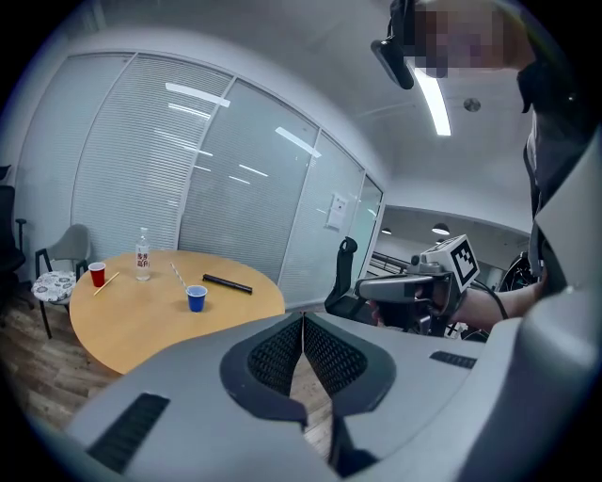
How far back from the lens is the blue cup at pixel (x=197, y=297)?
0.40 metres
Could you tell me how far apart the blue cup at pixel (x=197, y=297) and the spot at pixel (x=299, y=141) really are?
1.65 metres
Range to the spot at pixel (x=270, y=155)?
1.24 metres
what is distance of the spot at pixel (x=299, y=141) to the camera
1.36 metres
Say the depth of the spot at pixel (x=216, y=323).
0.40 metres
Has the spot at pixel (x=268, y=251) got more than 2 metres of space between it and the camera? True or false?
false
Which has more distance from the camera: the spot at pixel (x=393, y=166) or the spot at pixel (x=251, y=175)?
the spot at pixel (x=393, y=166)
Quick one: depth of the spot at pixel (x=231, y=133)?
0.98 metres
